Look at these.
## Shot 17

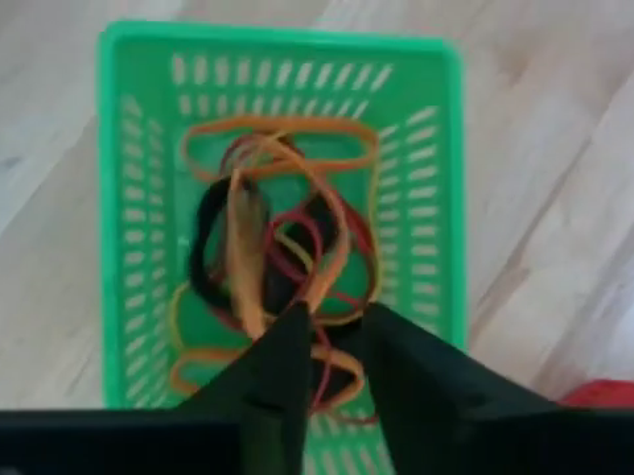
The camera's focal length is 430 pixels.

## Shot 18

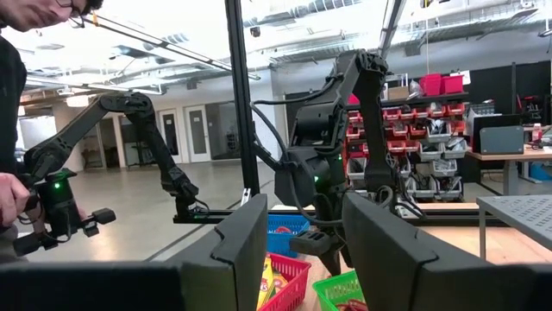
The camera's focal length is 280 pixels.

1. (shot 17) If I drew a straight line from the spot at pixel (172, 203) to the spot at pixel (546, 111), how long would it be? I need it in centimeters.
18.4 centimetres
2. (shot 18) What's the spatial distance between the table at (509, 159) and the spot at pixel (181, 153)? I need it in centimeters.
479.6 centimetres
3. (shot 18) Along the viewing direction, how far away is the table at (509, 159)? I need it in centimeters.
179.0 centimetres
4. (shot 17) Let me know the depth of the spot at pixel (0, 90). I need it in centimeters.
16.3 centimetres
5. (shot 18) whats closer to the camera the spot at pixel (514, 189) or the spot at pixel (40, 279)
The spot at pixel (40, 279)
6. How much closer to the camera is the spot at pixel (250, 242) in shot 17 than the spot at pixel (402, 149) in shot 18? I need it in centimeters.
199.2 centimetres
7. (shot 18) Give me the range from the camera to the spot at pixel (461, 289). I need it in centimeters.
4.7 centimetres
